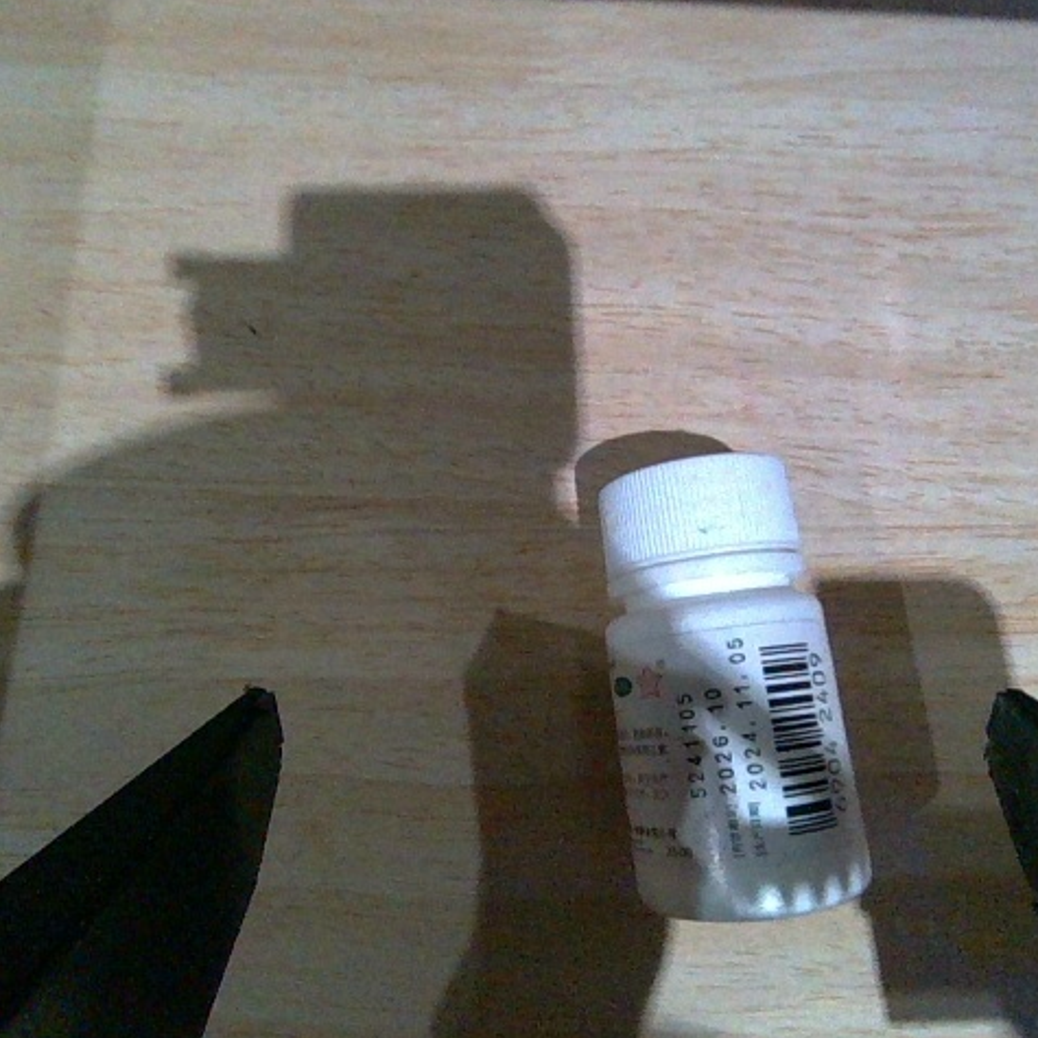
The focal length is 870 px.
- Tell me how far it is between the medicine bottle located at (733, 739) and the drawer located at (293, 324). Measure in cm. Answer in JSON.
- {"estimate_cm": 9.5}
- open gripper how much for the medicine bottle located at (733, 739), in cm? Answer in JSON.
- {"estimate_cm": 2.8}
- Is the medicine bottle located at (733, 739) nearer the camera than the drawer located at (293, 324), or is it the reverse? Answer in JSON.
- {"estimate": "medicine bottle"}
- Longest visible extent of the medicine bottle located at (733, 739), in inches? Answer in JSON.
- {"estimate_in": 2.2}
